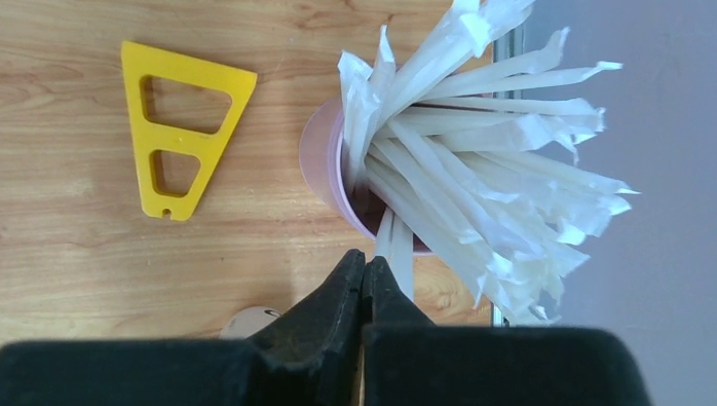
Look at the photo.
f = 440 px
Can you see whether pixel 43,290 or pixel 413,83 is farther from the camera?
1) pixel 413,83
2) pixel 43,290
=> 2)
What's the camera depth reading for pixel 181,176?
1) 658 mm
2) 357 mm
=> 2)
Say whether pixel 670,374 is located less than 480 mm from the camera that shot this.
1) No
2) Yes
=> 2)
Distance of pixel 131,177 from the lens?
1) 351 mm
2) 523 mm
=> 1)
